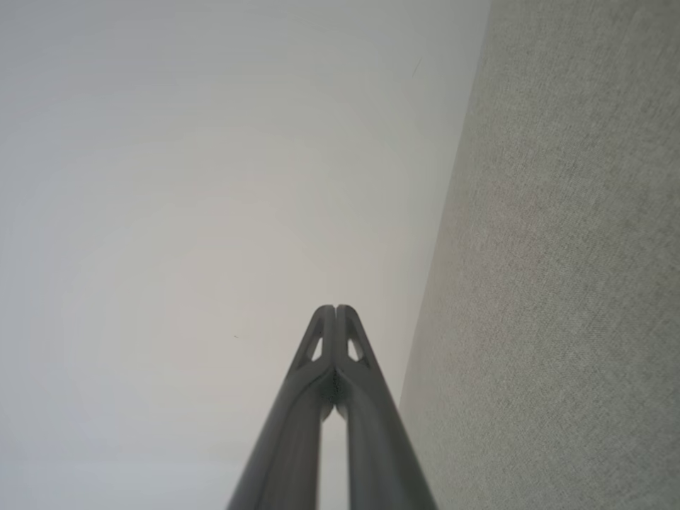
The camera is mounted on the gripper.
<question>Report the depth value at the point at (564, 18). [inches]</question>
<answer>7.2in</answer>
<question>Is the point at (191, 193) farther from the camera than the point at (80, 357)?</question>
<answer>no</answer>
<question>hey which is further back, the point at (8, 356) or the point at (635, 230)</question>
<answer>the point at (8, 356)</answer>
<question>How far is the point at (509, 196) from me, looking through this camera in inches?</question>
<answer>9.2in</answer>
<question>Say the depth of the point at (629, 18). [inches]</question>
<answer>5.5in</answer>
<question>Distance from the point at (564, 18) to the point at (629, 18) in inches?</question>
<answer>2.0in</answer>
